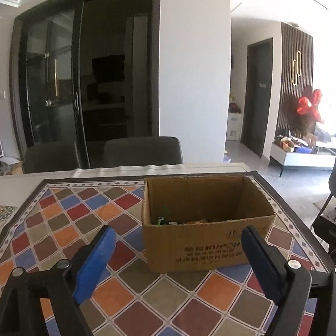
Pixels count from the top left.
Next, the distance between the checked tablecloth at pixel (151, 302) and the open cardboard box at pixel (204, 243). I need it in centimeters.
around 15.4 centimeters
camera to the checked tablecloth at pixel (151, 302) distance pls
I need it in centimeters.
around 26.6 centimeters
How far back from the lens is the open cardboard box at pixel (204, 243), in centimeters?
around 28.0 centimeters
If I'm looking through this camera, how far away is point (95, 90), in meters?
around 3.123 meters
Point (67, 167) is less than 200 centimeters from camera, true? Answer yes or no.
yes
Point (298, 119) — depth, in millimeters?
around 2178 millimeters
